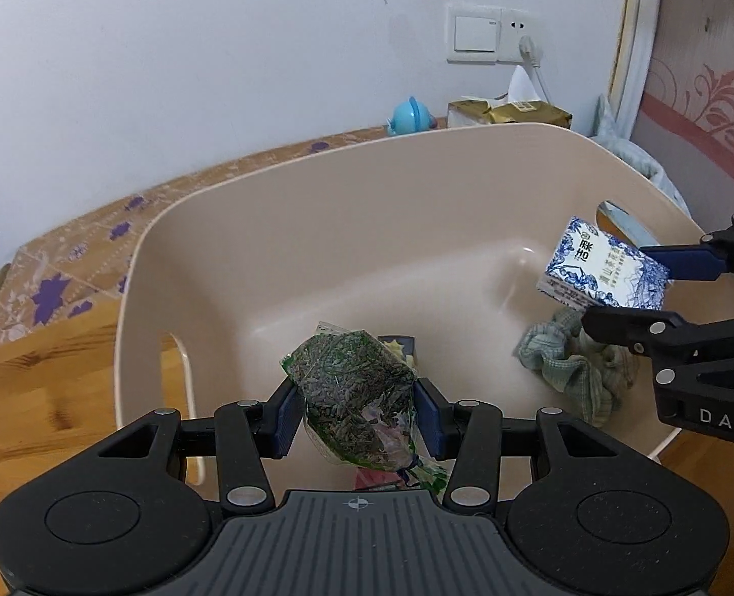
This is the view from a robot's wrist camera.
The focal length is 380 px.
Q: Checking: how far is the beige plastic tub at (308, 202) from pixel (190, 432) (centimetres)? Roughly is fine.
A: 16 cm
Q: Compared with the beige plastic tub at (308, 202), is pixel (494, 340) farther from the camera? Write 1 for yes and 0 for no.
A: 1
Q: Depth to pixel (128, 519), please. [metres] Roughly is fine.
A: 0.05 m
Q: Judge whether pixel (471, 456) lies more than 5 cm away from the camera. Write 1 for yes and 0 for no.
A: 1
